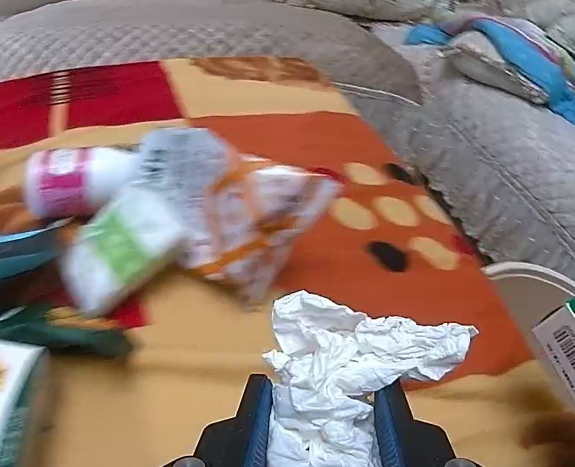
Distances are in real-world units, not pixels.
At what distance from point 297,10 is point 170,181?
1198 mm

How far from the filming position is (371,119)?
3.986ft

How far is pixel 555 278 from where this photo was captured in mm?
426

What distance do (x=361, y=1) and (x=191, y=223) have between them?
4.651 ft

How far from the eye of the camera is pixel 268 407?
0.353 feet

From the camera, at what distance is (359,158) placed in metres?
0.40

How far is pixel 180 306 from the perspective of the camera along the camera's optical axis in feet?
0.81

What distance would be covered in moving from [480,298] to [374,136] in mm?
223

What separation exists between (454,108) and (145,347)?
1.11 m

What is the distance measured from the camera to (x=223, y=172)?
0.771 feet

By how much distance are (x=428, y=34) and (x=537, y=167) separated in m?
0.71

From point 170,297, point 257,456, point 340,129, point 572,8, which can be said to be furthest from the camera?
point 572,8

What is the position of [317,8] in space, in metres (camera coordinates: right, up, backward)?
(0.090, 0.796, -1.364)

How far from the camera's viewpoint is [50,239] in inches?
8.76

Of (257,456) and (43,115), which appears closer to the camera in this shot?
(257,456)

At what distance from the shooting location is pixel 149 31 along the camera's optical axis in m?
0.98

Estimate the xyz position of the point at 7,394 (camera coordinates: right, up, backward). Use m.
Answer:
(-0.128, -0.067, -0.152)

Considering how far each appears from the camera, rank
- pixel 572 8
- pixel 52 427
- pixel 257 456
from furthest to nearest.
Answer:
1. pixel 572 8
2. pixel 52 427
3. pixel 257 456

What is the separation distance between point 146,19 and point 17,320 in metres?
1.08

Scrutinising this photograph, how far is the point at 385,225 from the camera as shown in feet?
1.09

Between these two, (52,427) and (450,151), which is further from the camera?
(450,151)

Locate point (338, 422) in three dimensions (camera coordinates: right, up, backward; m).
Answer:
(0.013, -0.050, -0.106)

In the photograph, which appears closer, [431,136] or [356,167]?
[356,167]
